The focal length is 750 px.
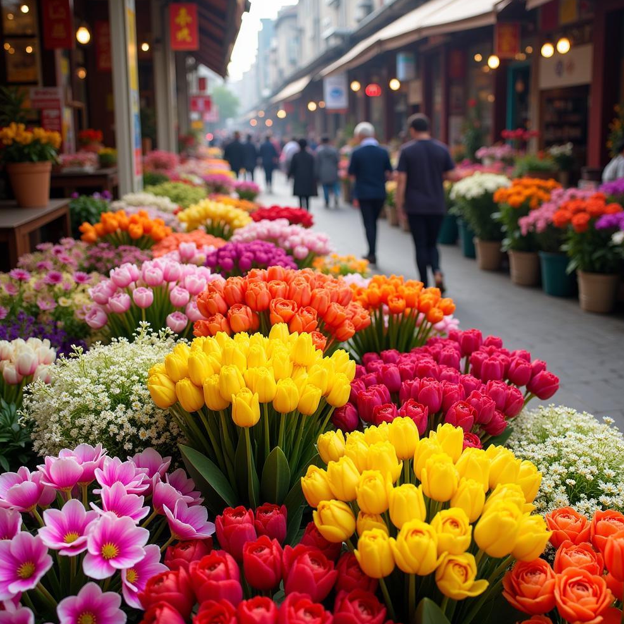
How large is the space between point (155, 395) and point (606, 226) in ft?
19.1

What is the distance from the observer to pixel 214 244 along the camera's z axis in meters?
4.10

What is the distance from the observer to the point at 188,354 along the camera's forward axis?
1732 mm

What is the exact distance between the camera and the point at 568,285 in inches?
314

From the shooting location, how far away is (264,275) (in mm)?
2394

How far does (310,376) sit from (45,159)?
4640 millimetres

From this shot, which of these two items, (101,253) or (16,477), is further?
(101,253)

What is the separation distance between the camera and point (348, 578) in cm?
131

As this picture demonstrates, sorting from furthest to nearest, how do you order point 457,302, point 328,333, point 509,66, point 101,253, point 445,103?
point 445,103
point 509,66
point 457,302
point 101,253
point 328,333

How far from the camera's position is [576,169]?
39.5ft

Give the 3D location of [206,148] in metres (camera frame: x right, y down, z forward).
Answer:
(-3.53, -5.47, 24.93)

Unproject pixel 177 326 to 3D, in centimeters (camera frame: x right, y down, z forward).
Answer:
(-47, 5, 260)

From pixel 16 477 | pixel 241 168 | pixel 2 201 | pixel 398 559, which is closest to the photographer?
pixel 398 559

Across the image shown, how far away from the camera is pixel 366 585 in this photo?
130 centimetres

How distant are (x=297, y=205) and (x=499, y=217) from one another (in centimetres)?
1068

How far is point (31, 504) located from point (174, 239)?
281cm

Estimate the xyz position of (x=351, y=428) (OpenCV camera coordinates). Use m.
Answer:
(0.10, 0.30, 1.93)

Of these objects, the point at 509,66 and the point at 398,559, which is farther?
the point at 509,66

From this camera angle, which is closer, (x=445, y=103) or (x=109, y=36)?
(x=109, y=36)

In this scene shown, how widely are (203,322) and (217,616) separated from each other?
1.04m

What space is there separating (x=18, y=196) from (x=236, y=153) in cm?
1663

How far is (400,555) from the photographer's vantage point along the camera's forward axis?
1.21m

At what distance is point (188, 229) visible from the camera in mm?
5160
